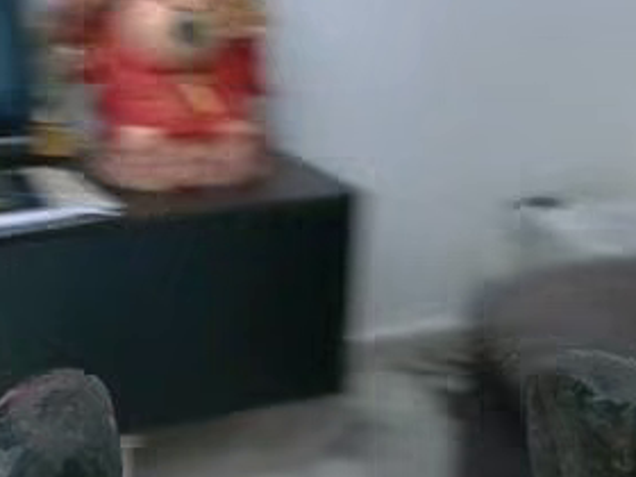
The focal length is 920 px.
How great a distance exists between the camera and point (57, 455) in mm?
73

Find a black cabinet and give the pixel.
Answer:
(71, 328)

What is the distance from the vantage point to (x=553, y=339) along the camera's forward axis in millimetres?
915

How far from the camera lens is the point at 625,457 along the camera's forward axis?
3.17 inches

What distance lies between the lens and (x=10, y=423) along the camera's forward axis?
0.257ft

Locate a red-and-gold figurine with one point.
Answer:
(162,35)
